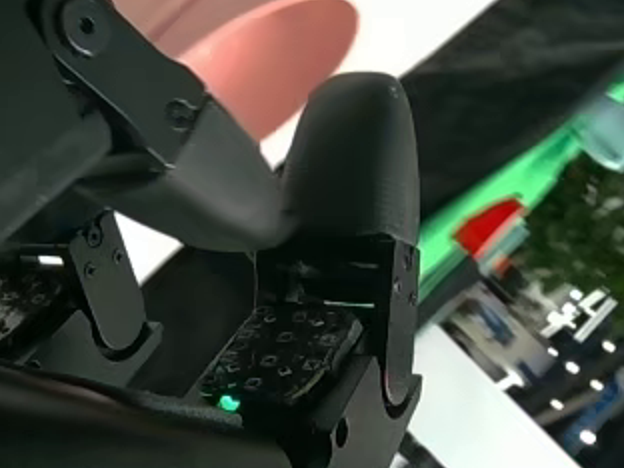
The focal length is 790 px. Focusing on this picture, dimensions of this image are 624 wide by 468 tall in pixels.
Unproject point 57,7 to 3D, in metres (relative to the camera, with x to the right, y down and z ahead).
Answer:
(-0.026, -0.023, 0.081)

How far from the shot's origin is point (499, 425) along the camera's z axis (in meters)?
1.997

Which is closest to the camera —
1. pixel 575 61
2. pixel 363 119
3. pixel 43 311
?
pixel 43 311

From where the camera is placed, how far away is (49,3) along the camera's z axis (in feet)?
0.262

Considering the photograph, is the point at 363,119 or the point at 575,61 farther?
the point at 575,61

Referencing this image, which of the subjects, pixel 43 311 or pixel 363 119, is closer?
pixel 43 311

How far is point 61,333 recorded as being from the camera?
0.367ft

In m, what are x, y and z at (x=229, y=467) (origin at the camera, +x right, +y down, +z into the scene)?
(-0.008, 0.023, 0.078)

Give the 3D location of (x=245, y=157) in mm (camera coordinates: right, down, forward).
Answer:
(-9, -11, 109)

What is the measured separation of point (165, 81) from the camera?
93 mm

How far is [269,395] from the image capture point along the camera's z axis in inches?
4.34

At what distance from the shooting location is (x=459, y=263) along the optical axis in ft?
4.172

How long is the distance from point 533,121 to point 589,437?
16.437ft

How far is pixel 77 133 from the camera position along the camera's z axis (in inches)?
3.32

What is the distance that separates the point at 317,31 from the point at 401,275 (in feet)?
0.760

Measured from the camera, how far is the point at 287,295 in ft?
0.434

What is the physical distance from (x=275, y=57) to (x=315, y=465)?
278mm

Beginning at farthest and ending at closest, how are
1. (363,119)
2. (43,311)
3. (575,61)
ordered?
1. (575,61)
2. (363,119)
3. (43,311)

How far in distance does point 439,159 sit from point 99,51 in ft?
2.809

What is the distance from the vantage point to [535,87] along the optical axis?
0.958 meters

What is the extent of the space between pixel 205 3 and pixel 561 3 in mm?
826

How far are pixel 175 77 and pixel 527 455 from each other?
205.2 centimetres
